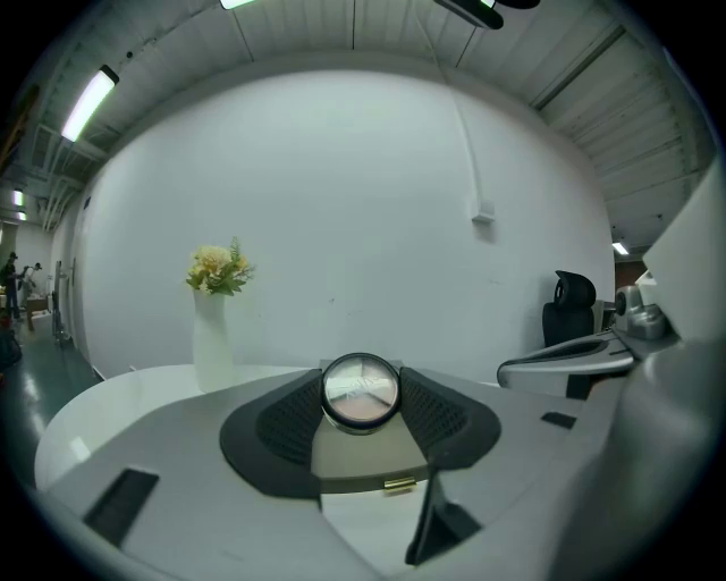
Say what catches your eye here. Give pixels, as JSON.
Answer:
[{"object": "round compact", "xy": [361, 393]}]

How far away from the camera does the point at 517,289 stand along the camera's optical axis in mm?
553

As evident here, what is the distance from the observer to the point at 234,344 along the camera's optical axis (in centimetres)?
49.6

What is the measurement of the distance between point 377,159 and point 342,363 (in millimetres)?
665

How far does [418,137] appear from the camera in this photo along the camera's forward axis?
0.53m

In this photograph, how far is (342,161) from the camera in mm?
517

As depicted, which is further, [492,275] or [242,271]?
[492,275]

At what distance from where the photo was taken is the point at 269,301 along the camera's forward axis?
0.51 m

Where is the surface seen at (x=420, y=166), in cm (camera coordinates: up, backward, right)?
(45.0, -53.2, 21.6)

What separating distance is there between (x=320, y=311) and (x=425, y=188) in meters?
0.55

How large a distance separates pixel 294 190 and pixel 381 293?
45.2 centimetres

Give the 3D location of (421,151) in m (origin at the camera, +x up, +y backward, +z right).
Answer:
(0.527, -0.533, 0.230)

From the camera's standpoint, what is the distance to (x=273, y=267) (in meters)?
0.51

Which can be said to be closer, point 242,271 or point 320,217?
point 242,271

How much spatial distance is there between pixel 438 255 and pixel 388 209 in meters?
0.22

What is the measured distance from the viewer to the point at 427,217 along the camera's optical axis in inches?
20.91

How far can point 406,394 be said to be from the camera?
3.36 inches
